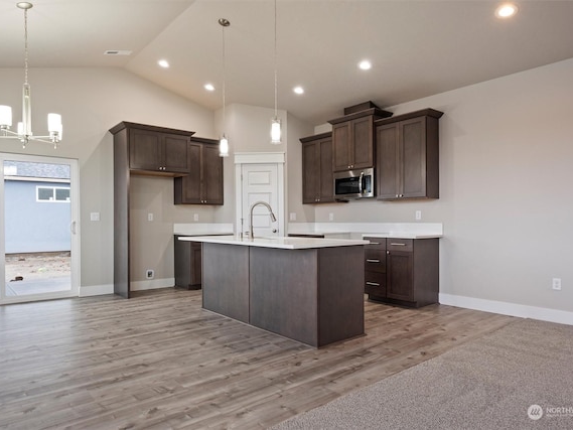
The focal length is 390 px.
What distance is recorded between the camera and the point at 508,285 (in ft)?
14.8

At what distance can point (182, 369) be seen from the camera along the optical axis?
2.84m

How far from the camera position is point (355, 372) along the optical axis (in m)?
2.77

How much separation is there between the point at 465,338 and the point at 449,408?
1.50 m

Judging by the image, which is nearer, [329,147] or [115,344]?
[115,344]

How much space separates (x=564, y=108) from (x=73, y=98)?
6.20 metres

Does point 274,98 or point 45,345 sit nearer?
point 45,345

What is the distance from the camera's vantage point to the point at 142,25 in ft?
15.2

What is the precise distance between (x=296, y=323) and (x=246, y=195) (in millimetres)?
3478

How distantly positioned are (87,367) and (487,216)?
4431 millimetres

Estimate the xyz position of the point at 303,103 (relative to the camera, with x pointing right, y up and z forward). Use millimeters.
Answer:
(273, 1794, 6240)

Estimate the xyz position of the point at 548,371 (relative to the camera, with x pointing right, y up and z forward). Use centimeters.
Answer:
(185, -110, 278)

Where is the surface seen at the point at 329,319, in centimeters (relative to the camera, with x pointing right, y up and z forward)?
(37, -91, 337)

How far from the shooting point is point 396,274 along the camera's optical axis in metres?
4.92

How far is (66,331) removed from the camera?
3.82 m

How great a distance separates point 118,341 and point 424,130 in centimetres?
419

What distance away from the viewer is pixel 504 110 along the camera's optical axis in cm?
454

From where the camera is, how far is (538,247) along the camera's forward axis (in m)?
4.25

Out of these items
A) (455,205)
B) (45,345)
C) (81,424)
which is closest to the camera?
(81,424)

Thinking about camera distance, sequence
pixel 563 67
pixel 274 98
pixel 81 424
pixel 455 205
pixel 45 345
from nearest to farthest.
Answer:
pixel 81 424 < pixel 45 345 < pixel 563 67 < pixel 455 205 < pixel 274 98

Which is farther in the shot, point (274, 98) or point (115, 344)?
point (274, 98)

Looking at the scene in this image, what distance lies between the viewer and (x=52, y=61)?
5.18 metres

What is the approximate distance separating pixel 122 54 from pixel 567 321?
6.33 meters
